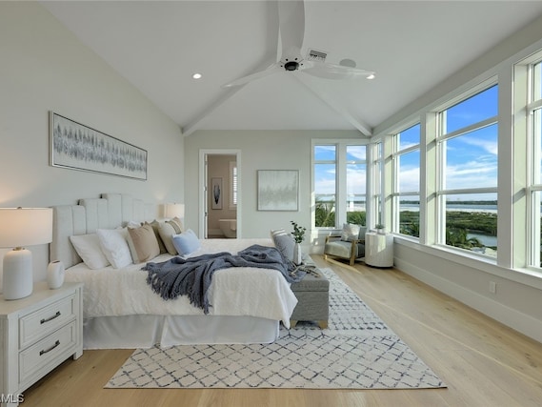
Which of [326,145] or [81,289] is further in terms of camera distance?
[326,145]

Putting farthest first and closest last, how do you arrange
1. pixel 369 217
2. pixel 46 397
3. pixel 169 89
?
pixel 369 217, pixel 169 89, pixel 46 397

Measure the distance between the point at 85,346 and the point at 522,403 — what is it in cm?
322

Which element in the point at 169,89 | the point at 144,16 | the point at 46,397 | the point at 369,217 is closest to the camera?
the point at 46,397

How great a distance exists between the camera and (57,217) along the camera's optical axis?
2322mm

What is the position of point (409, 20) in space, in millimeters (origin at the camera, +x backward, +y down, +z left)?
(-2887, -1931, -1455)

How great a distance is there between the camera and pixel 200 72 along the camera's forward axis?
154 inches

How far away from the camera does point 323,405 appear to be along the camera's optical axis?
1683mm

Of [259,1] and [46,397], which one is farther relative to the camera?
[259,1]

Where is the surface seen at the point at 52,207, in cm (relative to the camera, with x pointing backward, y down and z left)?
(-235, 3, 193)

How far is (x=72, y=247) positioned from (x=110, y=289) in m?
0.61

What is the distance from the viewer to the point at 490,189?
3161 millimetres

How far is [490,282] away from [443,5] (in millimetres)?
2854

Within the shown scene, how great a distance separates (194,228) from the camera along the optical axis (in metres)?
6.18

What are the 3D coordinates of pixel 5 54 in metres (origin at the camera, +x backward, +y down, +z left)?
(-1.94, -1.09, 1.95)

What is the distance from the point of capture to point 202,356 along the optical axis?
2177 mm

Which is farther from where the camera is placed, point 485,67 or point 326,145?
point 326,145

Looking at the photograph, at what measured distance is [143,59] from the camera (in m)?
3.31

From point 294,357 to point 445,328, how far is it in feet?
5.26

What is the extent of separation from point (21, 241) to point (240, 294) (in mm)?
1559

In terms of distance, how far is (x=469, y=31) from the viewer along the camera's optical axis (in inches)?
112

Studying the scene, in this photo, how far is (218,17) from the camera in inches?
114

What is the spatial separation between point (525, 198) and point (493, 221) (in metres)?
0.45
